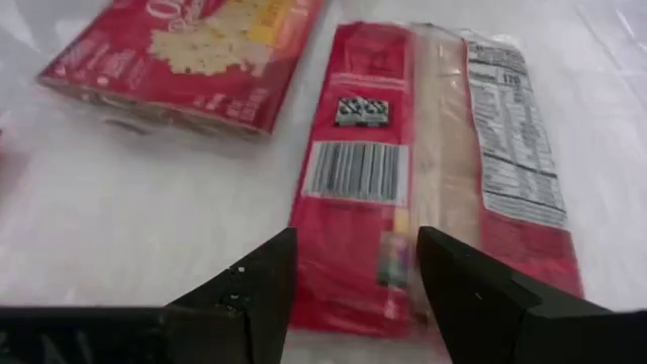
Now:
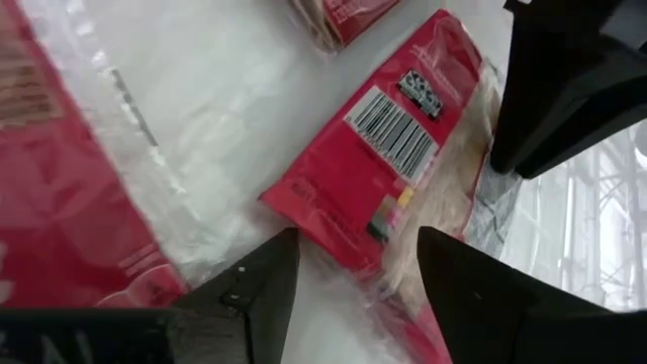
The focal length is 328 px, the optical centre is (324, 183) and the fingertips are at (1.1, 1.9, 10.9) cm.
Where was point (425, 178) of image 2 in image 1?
[411, 186]
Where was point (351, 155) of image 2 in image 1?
[327, 221]
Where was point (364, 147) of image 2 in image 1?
[334, 204]
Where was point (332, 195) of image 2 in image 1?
[331, 275]
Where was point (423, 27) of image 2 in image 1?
[333, 54]
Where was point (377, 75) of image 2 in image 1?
[314, 129]
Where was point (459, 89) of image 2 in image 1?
[401, 75]
